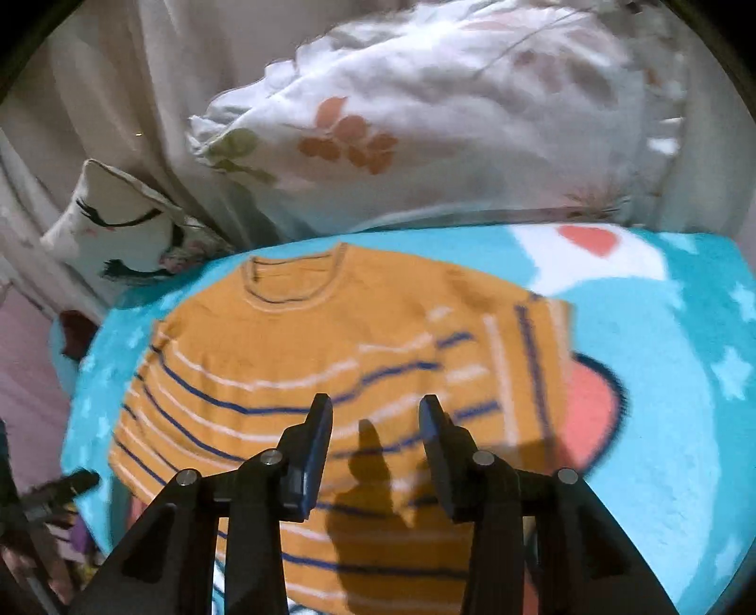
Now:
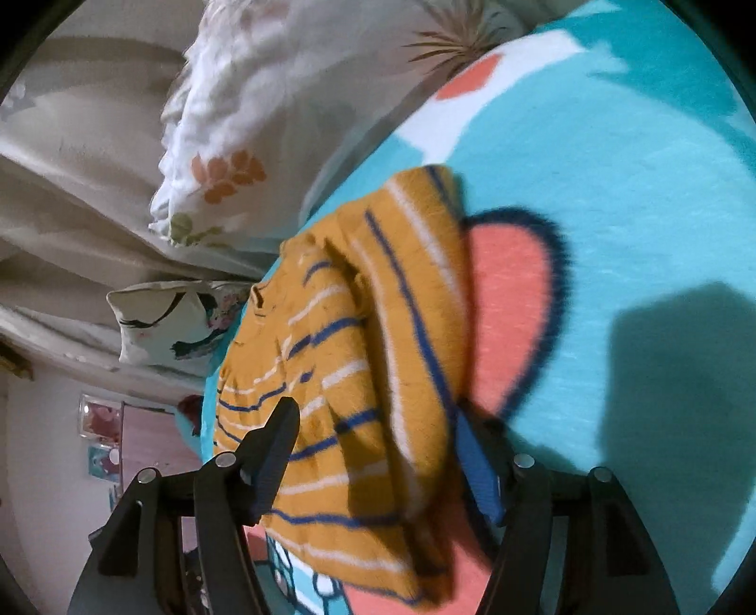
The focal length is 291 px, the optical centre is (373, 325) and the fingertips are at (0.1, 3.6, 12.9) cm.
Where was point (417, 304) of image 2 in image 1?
[548, 411]
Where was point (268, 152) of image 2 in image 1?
[410, 159]
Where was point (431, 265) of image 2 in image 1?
[563, 384]
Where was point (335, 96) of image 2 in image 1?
[506, 171]
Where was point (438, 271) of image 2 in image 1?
[565, 390]
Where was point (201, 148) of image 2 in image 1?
[356, 98]
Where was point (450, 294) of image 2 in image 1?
[564, 406]
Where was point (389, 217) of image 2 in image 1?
[542, 329]
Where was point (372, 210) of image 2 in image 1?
[526, 311]
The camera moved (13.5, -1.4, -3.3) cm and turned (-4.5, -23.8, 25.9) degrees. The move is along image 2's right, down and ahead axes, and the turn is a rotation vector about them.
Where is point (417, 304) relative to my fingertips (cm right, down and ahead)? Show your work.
Match in image 1: (548, 411)
Lens distortion: too large to triangulate
Depth by eye ≈ 11.9 cm
Right of the camera = (x − centre x) × depth / focal length = (417 − 373) × 11.9 / 291 = 1.8 cm
Down from the camera = (y − centre y) × depth / focal length = (304 − 325) × 11.9 / 291 = -0.9 cm
From the fingertips = (right, down, depth) − fingertips = (1.8, -0.9, 11.9) − (0.1, 3.6, 12.9) = (1.7, -4.5, -1.0) cm
Between the fingers? no
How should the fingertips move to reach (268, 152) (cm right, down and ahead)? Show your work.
Match in image 1: (410, 159)
Lens distortion: too large to triangulate
Depth by eye ≈ 21.2 cm
Right of the camera ≈ -9.3 cm
Down from the camera ≈ -15.3 cm
From the fingertips = (right, down, depth) − fingertips = (-9.3, -15.3, 21.2) − (0.1, 3.6, 12.9) = (-9.4, -18.9, 8.3) cm
Between the fingers? no
